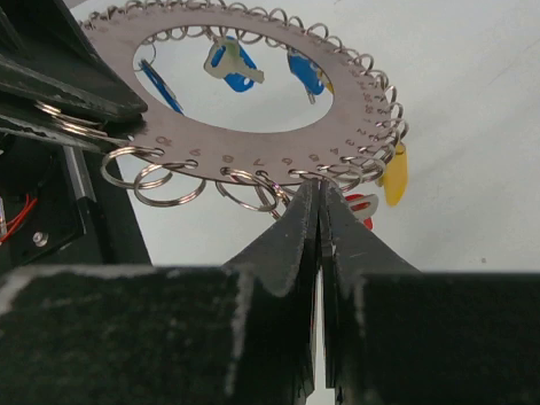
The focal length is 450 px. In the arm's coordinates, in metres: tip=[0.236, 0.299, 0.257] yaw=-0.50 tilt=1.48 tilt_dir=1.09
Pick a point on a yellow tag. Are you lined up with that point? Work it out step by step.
Yellow tag: pixel (394, 187)
Where the gripper would land if lowered vertically: (378, 333)
Gap right in the image ~ 0.024 m
Gap up in the image ~ 0.121 m
Image right, in the arm's axes = (cos(yaw), sin(yaw)) = (cos(-0.50), sin(-0.50)) = (0.878, -0.479)
Image up, in the arm's axes = (-sin(yaw), cos(yaw)) = (0.479, 0.878)
Move = gap right * image right + gap up * image up = 0.024 * (0.878, -0.479) + 0.121 * (0.479, 0.878) = (0.079, 0.095) m
New position = tip + move = (0.236, 0.299) + (0.079, 0.095) = (0.315, 0.394) m
Distance to move = sqrt(0.079**2 + 0.095**2) = 0.124 m
Lined up (within 0.02 m)? 0.124 >= 0.02, so no
